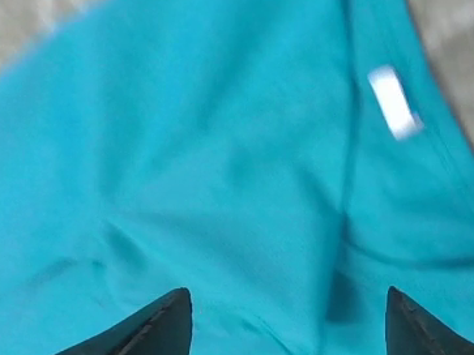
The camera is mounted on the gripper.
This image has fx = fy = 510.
Distance from the end of the fingers to the small white neck label, please. (in inches) Answer in JSON.
Answer:
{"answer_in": 4.4}
Should the TCP slide left or right to align with the teal cloth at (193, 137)? Answer in JSON.
Answer:
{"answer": "left"}
What's the z-distance of the teal cloth from the camera (inches)? Answer in JSON.
Answer:
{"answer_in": 10.0}
